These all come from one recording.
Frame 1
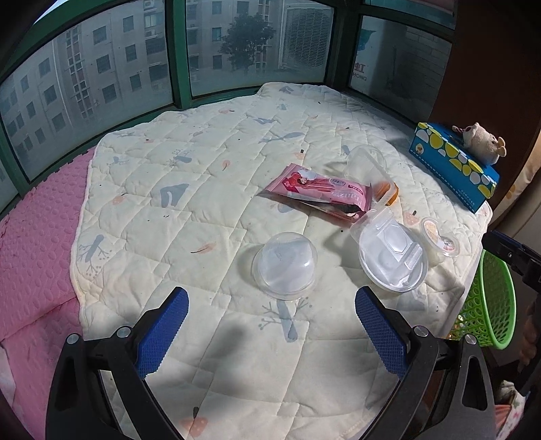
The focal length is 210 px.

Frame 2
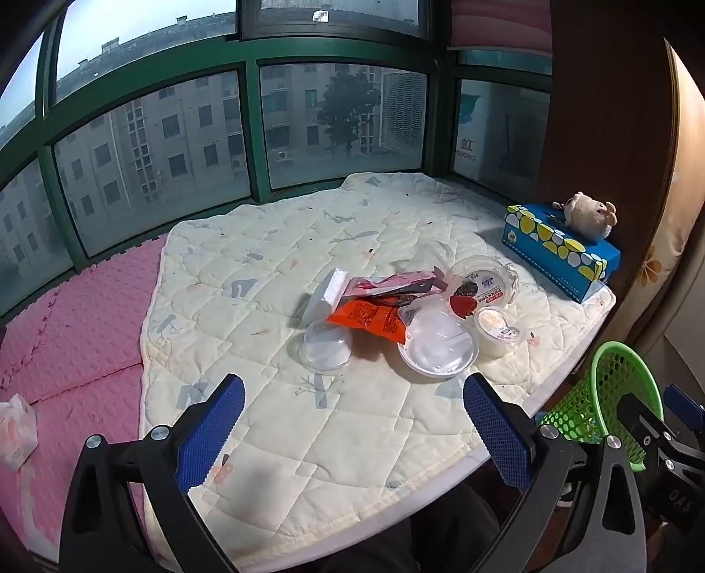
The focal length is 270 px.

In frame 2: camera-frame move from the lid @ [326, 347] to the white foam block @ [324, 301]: 0 centimeters left, 5 centimeters up and 1 centimeter forward
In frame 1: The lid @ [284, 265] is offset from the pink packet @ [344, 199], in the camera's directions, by 7 centimeters left, 7 centimeters down and 3 centimeters back.
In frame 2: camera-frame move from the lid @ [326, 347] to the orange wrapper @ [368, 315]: 5 centimeters right, 3 centimeters up and 2 centimeters forward
